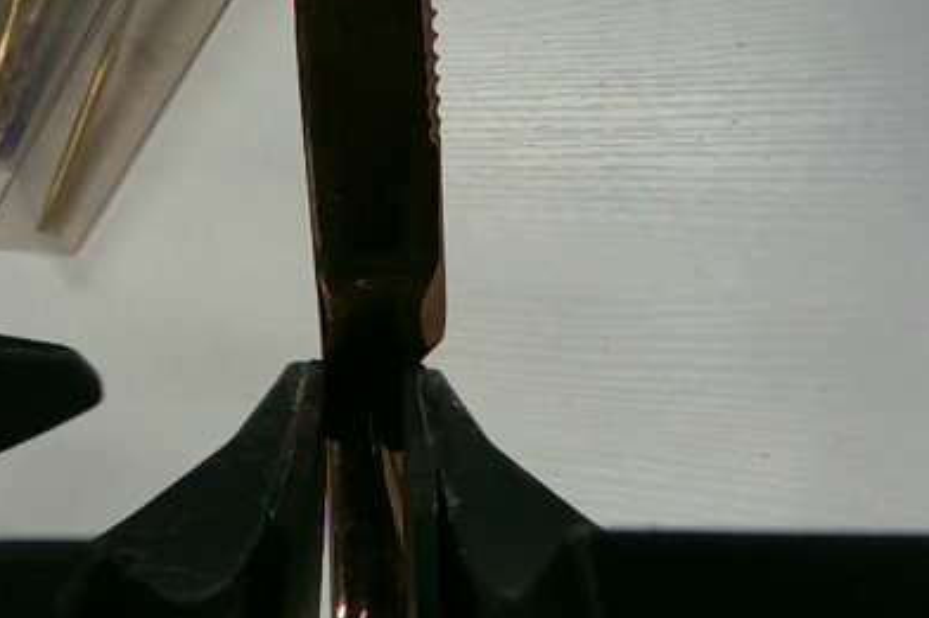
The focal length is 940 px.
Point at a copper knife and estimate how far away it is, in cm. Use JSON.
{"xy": [373, 48], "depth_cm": 12.7}
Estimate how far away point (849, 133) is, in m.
0.287
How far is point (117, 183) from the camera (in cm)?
47.7
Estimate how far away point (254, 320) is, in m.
0.418
